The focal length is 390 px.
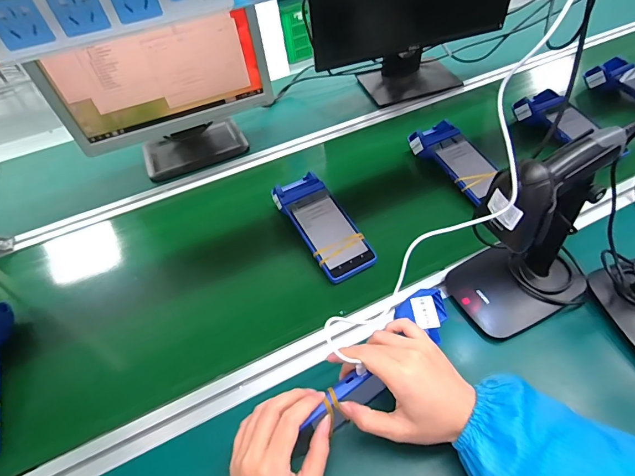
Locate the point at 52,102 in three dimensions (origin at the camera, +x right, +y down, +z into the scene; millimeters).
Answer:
(-438, -227, 687)

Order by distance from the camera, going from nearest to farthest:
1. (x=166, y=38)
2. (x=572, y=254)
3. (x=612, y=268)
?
(x=612, y=268) < (x=572, y=254) < (x=166, y=38)

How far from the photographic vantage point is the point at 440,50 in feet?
3.101

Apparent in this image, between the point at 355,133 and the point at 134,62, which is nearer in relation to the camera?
the point at 134,62

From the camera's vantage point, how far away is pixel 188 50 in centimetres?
71.7

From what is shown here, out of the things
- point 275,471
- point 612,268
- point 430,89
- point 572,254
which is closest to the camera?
point 275,471

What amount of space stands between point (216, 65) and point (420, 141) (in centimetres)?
40.9

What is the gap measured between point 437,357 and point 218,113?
67.1 cm

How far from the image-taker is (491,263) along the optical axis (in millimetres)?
524

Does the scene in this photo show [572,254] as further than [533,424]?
Yes

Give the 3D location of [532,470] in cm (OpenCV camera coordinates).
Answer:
(18.8, 20.3, 32.8)

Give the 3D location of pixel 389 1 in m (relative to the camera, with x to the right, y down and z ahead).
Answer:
(0.168, -0.547, 0.895)

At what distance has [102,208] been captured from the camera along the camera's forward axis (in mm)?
778

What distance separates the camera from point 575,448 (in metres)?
0.343

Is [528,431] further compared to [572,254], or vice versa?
[572,254]

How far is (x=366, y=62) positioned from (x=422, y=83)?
0.476ft

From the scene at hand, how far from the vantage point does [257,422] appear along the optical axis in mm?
374

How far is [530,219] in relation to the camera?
366 mm

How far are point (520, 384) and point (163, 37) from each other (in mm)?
745

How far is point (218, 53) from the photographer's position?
2.403ft

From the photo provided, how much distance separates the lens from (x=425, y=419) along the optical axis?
36.2 centimetres

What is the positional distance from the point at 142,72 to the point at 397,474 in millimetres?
732

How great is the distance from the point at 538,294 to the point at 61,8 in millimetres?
574
